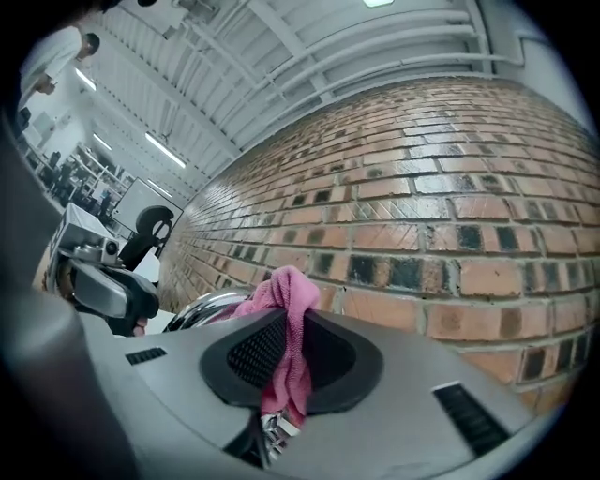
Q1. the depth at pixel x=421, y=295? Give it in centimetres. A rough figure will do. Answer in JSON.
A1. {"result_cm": 15}

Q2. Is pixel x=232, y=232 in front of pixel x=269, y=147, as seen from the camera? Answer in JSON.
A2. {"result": true}

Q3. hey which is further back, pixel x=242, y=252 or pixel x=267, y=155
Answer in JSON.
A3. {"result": "pixel x=267, y=155"}

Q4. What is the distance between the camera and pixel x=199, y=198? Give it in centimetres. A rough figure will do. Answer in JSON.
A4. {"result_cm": 211}

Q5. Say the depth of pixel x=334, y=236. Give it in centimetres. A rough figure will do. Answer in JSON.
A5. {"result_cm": 28}

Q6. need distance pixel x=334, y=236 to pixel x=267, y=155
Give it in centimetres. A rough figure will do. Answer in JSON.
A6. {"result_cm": 90}

